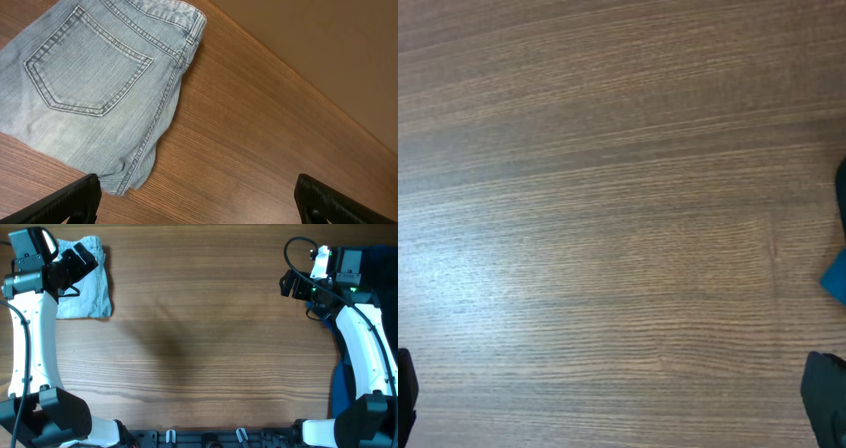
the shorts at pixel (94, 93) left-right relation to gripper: left
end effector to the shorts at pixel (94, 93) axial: 18.5 cm
